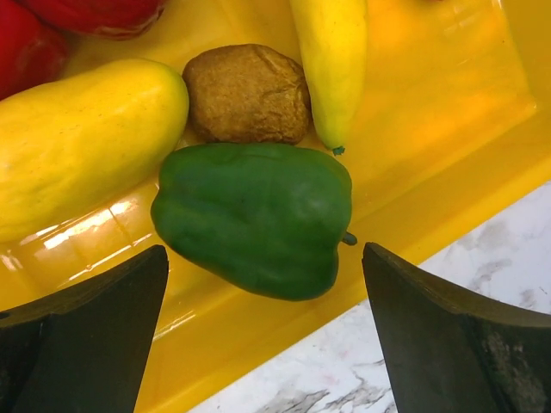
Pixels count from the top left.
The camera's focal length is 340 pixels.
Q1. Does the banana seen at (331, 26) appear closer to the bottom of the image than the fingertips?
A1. No

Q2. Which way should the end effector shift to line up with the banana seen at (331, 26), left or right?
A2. Right

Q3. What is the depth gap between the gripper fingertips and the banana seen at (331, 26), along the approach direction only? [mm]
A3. Around 71 millimetres

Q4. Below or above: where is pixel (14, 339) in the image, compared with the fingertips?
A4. Below

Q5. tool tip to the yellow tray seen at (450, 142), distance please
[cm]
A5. Around 16.0 centimetres

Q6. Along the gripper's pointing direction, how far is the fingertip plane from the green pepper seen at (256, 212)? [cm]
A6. Around 0.7 centimetres

